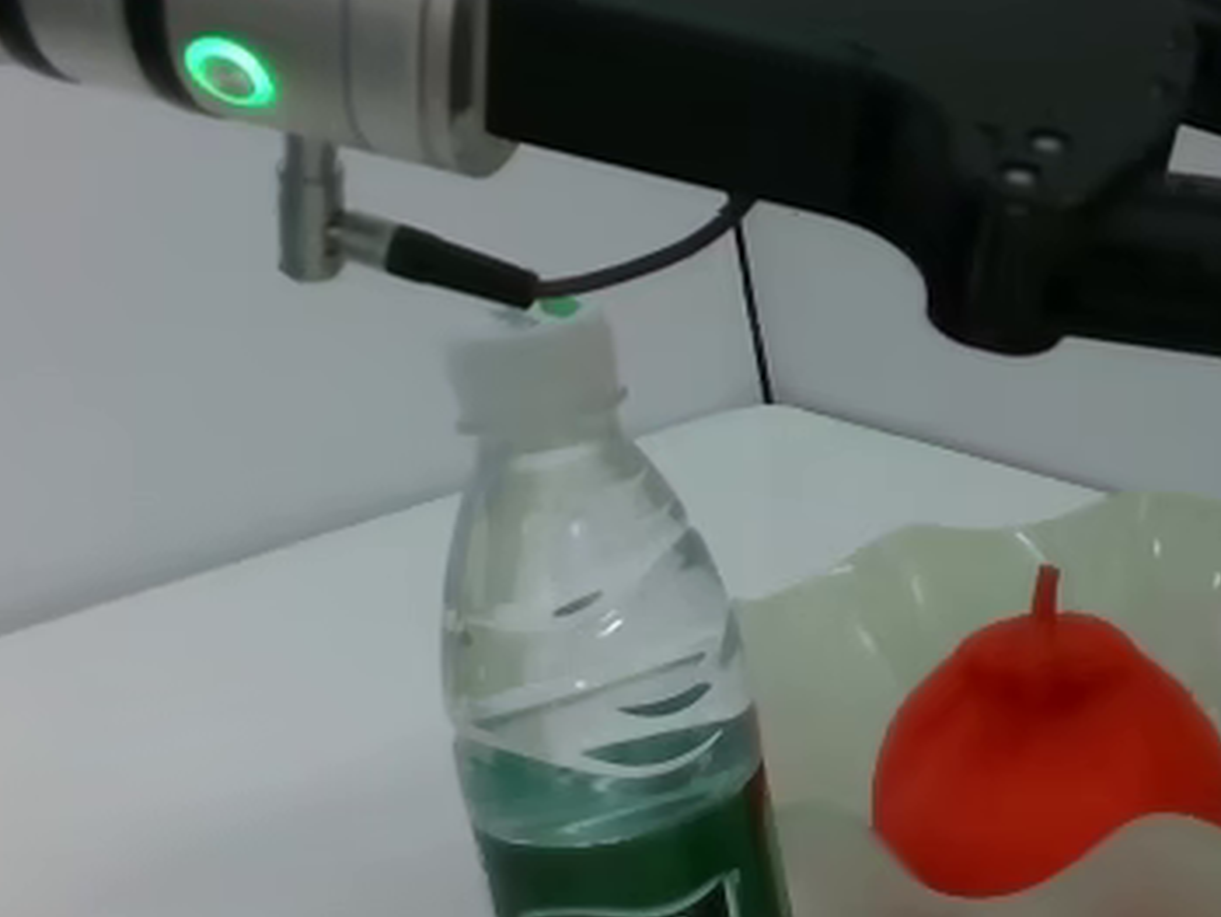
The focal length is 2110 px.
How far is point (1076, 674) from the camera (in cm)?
47.2
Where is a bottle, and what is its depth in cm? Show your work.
Position in the image: (591, 650)
Opposite edges: (465, 787), (753, 732)
Size in pixels = √((753 - 465)² + (787 - 732)²) = 293 px
Real size ≈ 5.6 cm
Distance from the camera = focal length · real size / size in pixels = 2110 · 5.6 / 293 = 40.3 cm
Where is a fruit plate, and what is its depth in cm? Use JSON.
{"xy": [839, 643], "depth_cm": 58.8}
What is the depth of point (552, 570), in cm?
39.3
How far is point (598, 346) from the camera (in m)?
0.391
